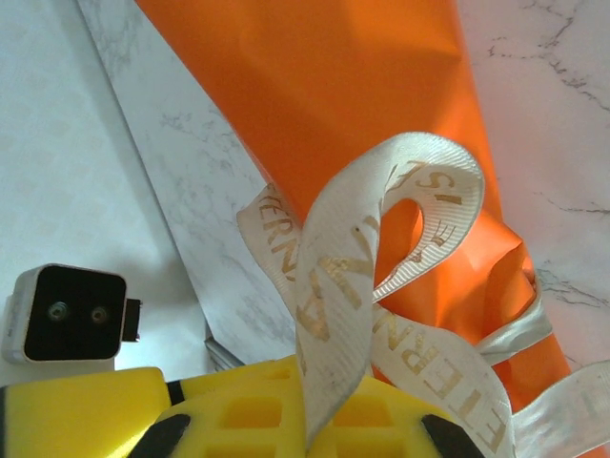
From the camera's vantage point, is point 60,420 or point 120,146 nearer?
point 60,420

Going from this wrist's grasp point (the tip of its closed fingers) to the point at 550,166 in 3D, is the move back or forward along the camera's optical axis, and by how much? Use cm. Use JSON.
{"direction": "forward", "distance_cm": 4.8}

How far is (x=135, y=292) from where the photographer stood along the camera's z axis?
0.656 meters

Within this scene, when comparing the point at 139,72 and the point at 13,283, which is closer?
the point at 139,72

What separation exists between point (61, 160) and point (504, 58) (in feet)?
2.040

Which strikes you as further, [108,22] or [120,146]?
[120,146]

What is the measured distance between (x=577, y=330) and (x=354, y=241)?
0.148m

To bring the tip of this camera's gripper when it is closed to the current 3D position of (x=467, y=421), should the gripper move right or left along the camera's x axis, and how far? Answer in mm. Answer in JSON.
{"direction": "right", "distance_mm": 44}

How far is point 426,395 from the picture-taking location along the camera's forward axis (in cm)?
10.0

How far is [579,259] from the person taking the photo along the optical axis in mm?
147

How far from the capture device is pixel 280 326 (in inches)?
16.24

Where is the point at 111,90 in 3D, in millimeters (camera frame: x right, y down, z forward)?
(-313, -229, 601)

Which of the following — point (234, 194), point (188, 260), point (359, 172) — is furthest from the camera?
point (188, 260)

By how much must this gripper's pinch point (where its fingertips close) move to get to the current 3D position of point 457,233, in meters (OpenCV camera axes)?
(0.043, -0.036, 0.014)

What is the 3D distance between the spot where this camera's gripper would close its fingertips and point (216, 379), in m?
0.071

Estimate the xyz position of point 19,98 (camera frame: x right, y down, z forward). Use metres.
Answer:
(-0.407, -0.190, 0.530)

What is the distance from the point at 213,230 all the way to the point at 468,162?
396 millimetres

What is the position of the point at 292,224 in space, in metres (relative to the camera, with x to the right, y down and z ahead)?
(-0.004, -0.002, 0.115)

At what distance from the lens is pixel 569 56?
124 mm

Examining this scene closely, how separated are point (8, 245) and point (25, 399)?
57.5cm

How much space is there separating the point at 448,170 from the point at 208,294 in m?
0.541

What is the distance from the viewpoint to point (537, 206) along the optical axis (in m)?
0.151

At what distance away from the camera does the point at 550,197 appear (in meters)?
0.146

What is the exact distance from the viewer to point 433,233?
0.111 metres

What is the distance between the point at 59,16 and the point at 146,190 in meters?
0.279

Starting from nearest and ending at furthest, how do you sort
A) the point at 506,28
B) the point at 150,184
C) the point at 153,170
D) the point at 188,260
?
the point at 506,28
the point at 153,170
the point at 188,260
the point at 150,184

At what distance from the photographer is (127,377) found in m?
0.097
